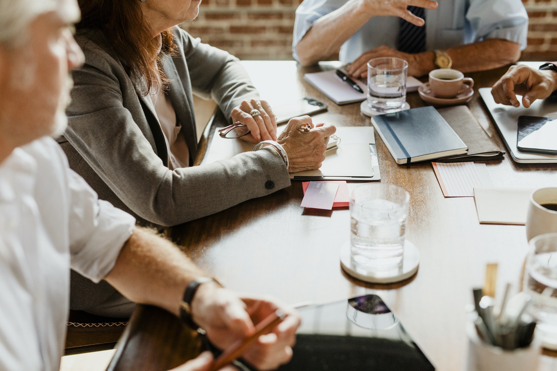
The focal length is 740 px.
| the blue notebook with elastic band @ [418, 135] / the white coaster @ [386, 274] distance | 37.8 cm |
| point [55, 161] / the glass of water @ [377, 226] distance | 40.2 cm |
| point [181, 117] / point [539, 130] distance | 66.1 cm |
| closer to camera (the glass of water @ [377, 226] vs the blue notebook with elastic band @ [418, 135]) | the glass of water |
| nearer of point [539, 130] and point [55, 161] | point [55, 161] |
| greater camera distance (the white coaster @ [386, 274], point [181, 117]) | point [181, 117] |
